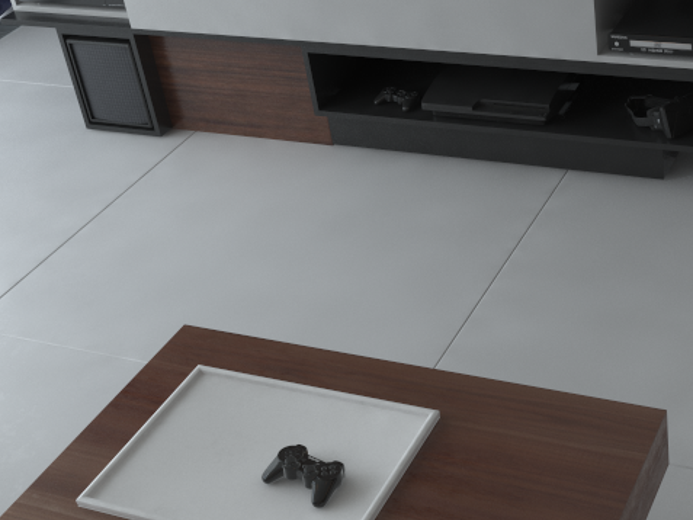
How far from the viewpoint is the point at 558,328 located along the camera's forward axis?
8.17ft

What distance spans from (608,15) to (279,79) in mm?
893

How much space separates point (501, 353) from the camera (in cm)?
246

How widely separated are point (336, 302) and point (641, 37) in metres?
0.85

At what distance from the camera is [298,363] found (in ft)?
6.45

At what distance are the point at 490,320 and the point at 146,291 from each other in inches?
30.9

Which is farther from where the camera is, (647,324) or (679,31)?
(679,31)

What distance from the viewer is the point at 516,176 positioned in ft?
9.88

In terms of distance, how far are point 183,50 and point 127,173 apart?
1.14 feet

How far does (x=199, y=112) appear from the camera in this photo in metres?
3.45

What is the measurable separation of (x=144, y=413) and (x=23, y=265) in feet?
3.99

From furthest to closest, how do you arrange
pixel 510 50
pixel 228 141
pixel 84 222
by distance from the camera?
pixel 228 141 > pixel 84 222 > pixel 510 50

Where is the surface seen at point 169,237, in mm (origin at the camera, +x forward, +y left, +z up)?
(3036, 408, 53)

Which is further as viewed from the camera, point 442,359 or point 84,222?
point 84,222

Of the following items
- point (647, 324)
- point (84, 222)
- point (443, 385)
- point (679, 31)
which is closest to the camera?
point (443, 385)

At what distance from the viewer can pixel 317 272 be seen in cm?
281

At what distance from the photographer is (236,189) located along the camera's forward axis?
3.18m

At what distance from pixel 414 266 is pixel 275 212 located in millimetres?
447

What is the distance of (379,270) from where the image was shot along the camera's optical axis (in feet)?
9.09

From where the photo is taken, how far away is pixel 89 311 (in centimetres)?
283

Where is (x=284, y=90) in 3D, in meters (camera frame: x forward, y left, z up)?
(3.27, 0.16, 0.43)

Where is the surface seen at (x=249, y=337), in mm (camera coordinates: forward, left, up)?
(2046, 151, -122)
